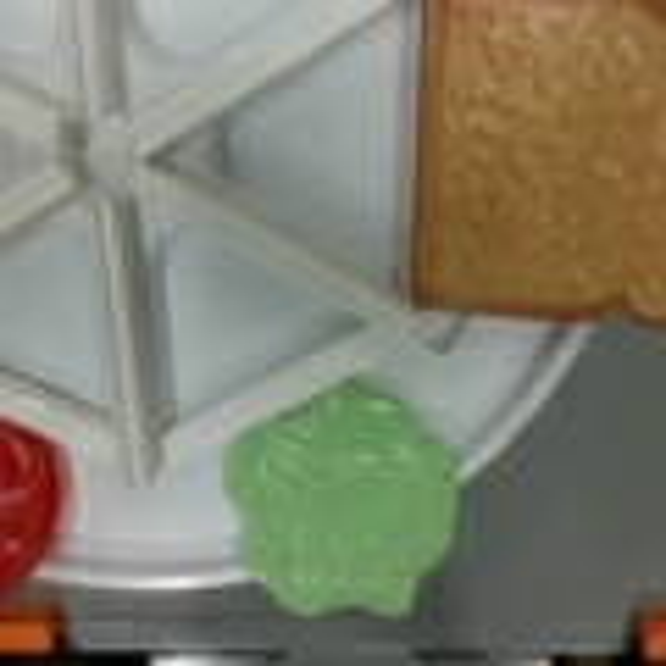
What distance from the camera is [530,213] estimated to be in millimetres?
209

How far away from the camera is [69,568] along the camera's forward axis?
0.865 ft

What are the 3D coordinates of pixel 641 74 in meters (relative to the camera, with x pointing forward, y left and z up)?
(0.194, -0.064, 0.065)

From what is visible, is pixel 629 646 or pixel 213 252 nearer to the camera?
pixel 213 252

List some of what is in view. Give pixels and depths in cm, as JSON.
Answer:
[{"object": "lettuce", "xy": [341, 513], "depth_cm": 25.2}]

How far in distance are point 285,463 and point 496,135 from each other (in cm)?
11.1

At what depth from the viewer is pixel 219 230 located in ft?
0.687

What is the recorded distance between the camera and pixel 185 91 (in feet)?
0.655

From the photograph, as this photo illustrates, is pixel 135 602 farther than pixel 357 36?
Yes

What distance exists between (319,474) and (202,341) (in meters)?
0.052

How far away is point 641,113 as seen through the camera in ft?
0.646

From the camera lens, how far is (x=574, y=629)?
386 millimetres

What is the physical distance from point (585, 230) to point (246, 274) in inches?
3.61

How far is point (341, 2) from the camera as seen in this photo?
191mm

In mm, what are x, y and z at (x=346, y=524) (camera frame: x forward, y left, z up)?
(253, 4, -50)

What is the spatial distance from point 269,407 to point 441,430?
52 mm

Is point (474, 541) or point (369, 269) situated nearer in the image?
point (369, 269)

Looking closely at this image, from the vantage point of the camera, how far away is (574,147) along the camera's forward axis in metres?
0.202
